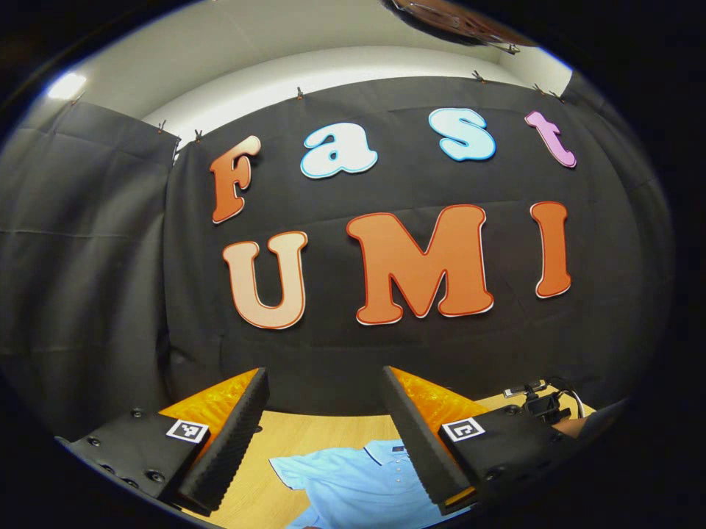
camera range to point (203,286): 730 millimetres
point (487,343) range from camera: 572 millimetres
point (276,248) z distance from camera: 673 millimetres
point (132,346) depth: 497 millimetres
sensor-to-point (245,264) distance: 692 millimetres
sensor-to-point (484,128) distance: 571 millimetres
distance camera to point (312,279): 655 millimetres
